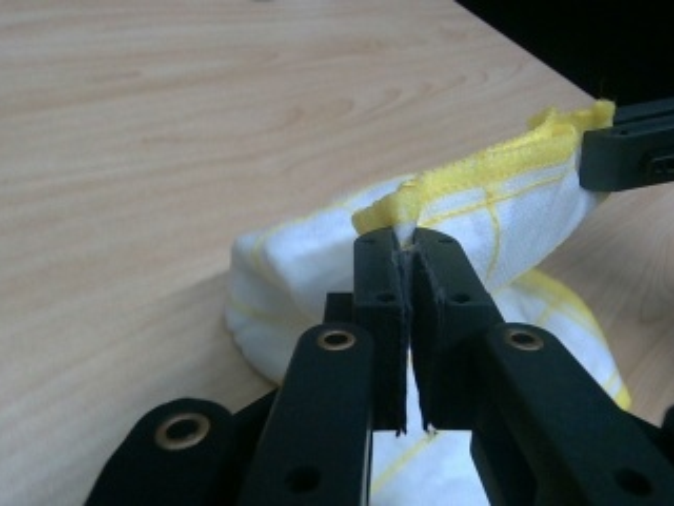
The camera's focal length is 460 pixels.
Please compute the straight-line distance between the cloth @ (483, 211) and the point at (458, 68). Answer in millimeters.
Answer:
306 mm.
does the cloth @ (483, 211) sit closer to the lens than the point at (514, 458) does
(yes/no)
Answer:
No.
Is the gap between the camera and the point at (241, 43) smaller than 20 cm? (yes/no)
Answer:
No.
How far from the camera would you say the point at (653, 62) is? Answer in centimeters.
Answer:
48.6 cm.
